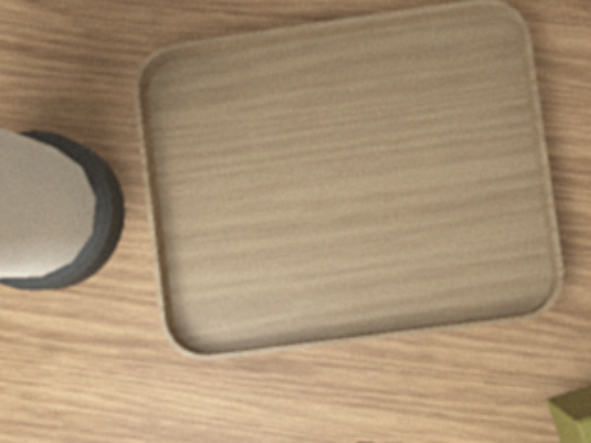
(1) What distance separates the surface at (269, 93) from the tray located at (348, 181)? Reply in plain English.
Solution: Somewhere around 6.9 cm.
(2) What distance separates the surface at (170, 34) from the surface at (442, 262)? Reply in plain English.
Solution: Somewhere around 20.6 cm.
(3) What distance separates the surface at (580, 298) from the surface at (31, 247)? Reply in plain English.
Solution: Somewhere around 28.4 cm.
(4) What distance separates the surface at (208, 304) from the surface at (410, 423)? Reply in plain English.
Solution: Somewhere around 13.3 cm.
(5) I'd like the distance from the camera to the tray located at (348, 181). Reply in plain English.
Solution: The camera is 34.5 cm from the tray located at (348, 181).
(6) I'd like the distance from the camera to the surface at (580, 298). Reply in plain English.
Solution: It's roughly 32.1 cm from the lens.
